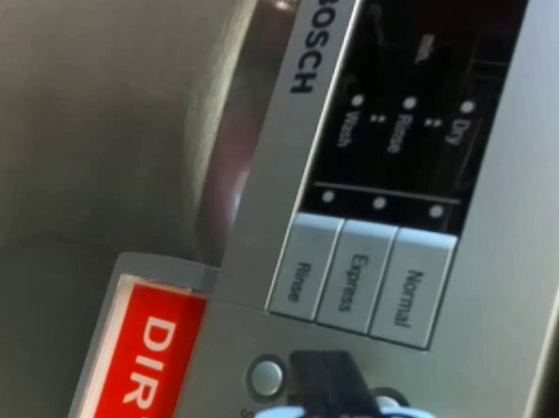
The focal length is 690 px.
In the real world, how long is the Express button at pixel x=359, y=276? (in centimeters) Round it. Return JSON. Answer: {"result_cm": 3}
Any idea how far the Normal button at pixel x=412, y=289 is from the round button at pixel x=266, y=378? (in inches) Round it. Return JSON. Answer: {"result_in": 2}
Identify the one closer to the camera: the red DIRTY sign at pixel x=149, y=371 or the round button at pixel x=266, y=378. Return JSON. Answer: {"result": "round button"}
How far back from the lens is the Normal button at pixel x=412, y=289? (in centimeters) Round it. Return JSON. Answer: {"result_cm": 18}
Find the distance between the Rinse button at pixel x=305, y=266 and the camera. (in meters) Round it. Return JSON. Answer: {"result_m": 0.19}
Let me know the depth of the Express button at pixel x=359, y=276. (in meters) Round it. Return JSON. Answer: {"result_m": 0.18}
